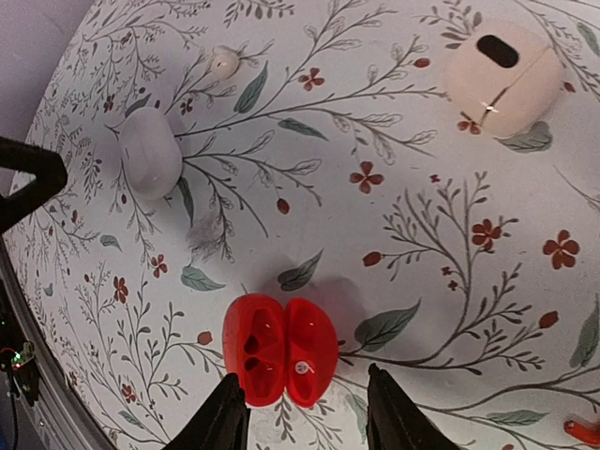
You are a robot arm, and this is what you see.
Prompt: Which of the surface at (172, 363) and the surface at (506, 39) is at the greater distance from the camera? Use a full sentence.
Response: Measured from the camera, the farther of the surface at (172, 363) and the surface at (506, 39) is the surface at (172, 363).

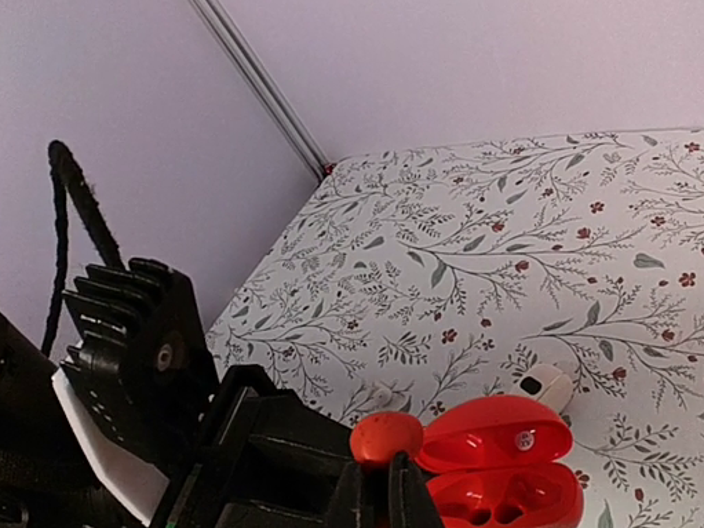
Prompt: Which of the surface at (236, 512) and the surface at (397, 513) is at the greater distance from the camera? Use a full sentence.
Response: Measured from the camera, the farther of the surface at (236, 512) and the surface at (397, 513) is the surface at (236, 512).

